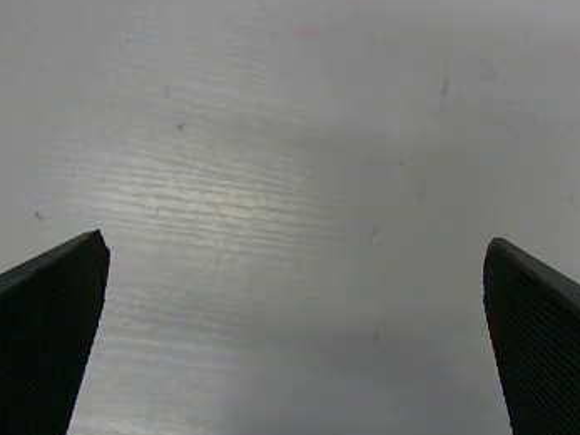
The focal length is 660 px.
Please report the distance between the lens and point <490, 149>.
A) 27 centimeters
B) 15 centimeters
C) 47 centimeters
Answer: A)
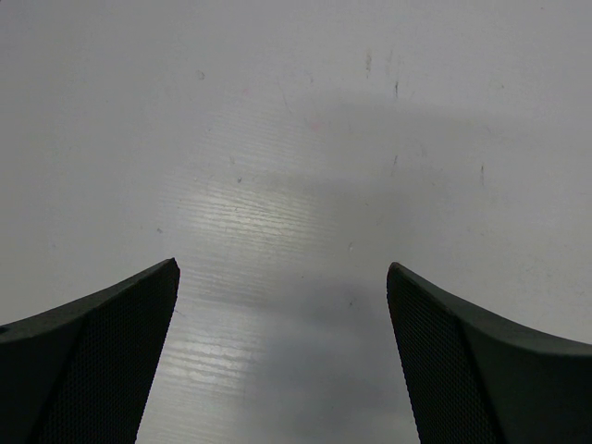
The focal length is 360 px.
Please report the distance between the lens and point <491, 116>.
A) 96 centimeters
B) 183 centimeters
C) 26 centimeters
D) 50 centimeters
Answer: C)
